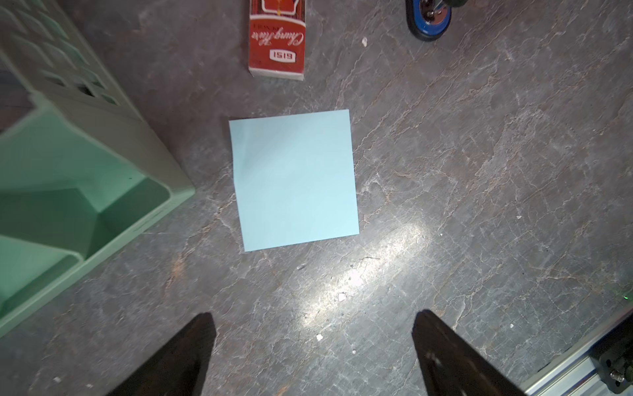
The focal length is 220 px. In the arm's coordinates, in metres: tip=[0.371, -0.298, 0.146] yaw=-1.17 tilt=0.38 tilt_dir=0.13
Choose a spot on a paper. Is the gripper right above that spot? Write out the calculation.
Paper: pixel (293, 161)
Going straight down, the gripper lands at: (300, 235)
Gap right in the image ≈ -0.006 m
Gap up in the image ≈ 0.070 m
Image right, in the arm's axes = (cos(yaw), sin(yaw)) = (cos(-1.17), sin(-1.17)) = (0.390, -0.921)
Image up, in the arm's axes = (-sin(yaw), cos(yaw)) = (0.921, 0.390)
Move = gap right · image right + gap up · image up = -0.006 · (0.390, -0.921) + 0.070 · (0.921, 0.390) = (0.062, 0.033) m
New position = tip + move = (0.371, -0.298) + (0.062, 0.033) = (0.433, -0.265) m
Distance to move = √(0.062² + 0.033²) = 0.070 m
Lined up (within 0.02 m)? 0.070 ≥ 0.02, so no
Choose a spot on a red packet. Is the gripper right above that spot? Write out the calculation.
Red packet: pixel (278, 17)
Going straight down, the gripper lands at: (300, 235)
Gap right in the image ≈ -0.019 m
Gap up in the image ≈ 0.182 m
Image right, in the arm's axes = (cos(yaw), sin(yaw)) = (cos(-1.17), sin(-1.17)) = (0.390, -0.921)
Image up, in the arm's axes = (-sin(yaw), cos(yaw)) = (0.921, 0.390)
Move = gap right · image right + gap up · image up = -0.019 · (0.390, -0.921) + 0.182 · (0.921, 0.390) = (0.160, 0.088) m
New position = tip + move = (0.371, -0.298) + (0.160, 0.088) = (0.531, -0.210) m
Distance to move = √(0.160² + 0.088²) = 0.183 m
Lined up (within 0.02 m)? 0.183 ≥ 0.02, so no
